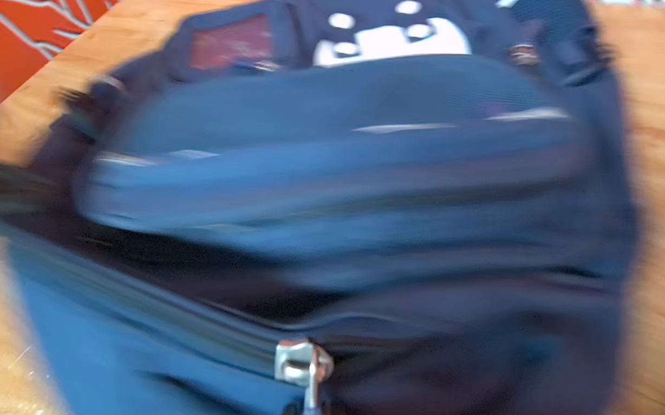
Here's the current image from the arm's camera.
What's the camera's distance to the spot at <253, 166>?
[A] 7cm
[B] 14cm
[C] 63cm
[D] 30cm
[B]

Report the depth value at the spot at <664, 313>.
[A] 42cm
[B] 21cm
[B]

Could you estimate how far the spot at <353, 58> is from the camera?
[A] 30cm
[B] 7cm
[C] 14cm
[A]

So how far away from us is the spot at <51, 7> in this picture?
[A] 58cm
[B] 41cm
[A]

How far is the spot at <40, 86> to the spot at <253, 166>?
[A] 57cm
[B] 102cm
[A]

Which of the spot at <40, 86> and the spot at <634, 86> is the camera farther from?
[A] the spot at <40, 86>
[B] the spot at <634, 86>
[A]

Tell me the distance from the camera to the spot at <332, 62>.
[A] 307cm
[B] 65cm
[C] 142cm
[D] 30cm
[D]

